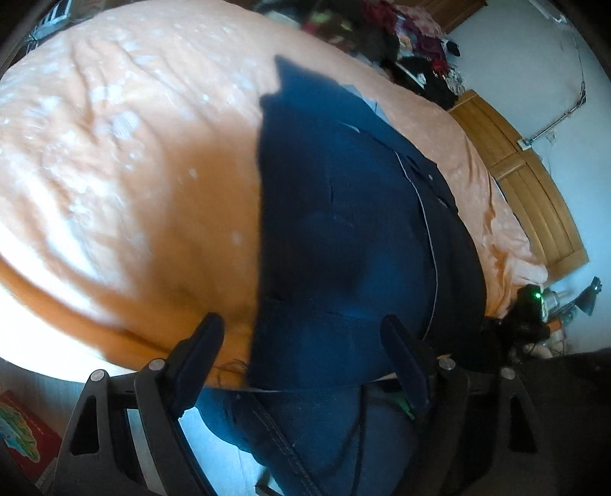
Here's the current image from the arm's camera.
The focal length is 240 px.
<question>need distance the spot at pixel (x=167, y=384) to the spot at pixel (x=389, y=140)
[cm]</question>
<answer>That's roughly 44.4 cm.</answer>
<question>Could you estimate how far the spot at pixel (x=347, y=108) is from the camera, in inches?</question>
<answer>Around 13.1 in.</answer>
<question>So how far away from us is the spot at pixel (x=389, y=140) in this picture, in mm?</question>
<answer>369 mm from the camera.</answer>
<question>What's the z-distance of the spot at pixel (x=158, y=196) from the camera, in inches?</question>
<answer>That's 5.4 in.</answer>
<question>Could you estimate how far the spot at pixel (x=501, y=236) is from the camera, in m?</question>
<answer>Maybe 0.697 m.</answer>
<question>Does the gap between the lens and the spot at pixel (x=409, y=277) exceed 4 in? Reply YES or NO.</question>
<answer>YES</answer>
